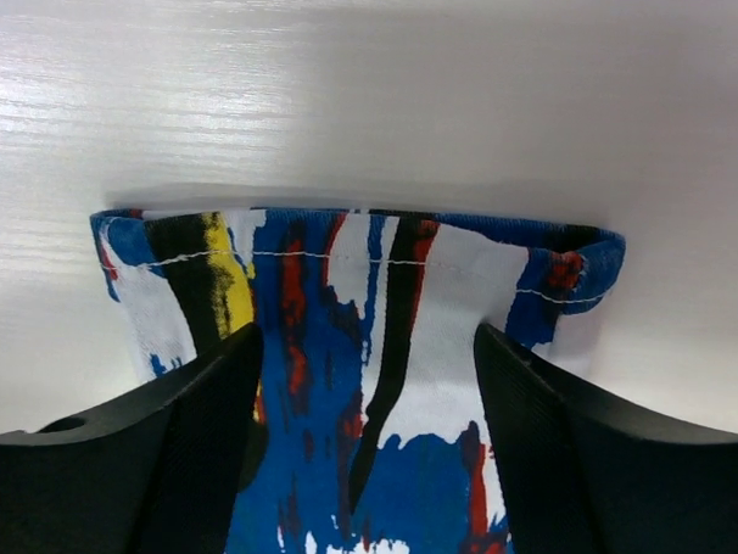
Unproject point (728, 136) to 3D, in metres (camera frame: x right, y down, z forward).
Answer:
(0.089, -0.035, 0.116)

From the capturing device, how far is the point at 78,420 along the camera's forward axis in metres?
0.081

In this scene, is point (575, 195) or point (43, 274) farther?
point (43, 274)

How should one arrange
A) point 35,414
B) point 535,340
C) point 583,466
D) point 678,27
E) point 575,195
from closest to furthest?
point 583,466, point 678,27, point 575,195, point 535,340, point 35,414

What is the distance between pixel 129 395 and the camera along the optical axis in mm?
94

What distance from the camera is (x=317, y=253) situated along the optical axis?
0.144 metres

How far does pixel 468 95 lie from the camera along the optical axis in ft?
0.391

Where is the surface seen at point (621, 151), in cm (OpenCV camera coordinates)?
(6.5, -3.2, 12.1)

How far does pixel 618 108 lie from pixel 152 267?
138mm

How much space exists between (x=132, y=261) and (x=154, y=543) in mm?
94

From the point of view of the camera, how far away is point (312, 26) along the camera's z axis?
0.381 ft

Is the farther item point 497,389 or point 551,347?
point 551,347

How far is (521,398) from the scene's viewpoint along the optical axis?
103 mm

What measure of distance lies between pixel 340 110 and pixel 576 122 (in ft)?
0.197

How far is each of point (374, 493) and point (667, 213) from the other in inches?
5.76

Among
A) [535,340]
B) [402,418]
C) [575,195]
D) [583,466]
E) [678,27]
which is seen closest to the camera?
[583,466]

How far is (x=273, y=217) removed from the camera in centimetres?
13.9

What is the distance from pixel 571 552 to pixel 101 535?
7.3 cm

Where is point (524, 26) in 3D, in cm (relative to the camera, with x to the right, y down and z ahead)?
(3.6, -5.8, 11.0)

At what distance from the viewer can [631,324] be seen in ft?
0.474

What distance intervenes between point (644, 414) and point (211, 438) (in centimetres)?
8.5

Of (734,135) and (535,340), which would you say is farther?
(535,340)

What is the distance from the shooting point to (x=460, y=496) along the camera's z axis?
18.8cm
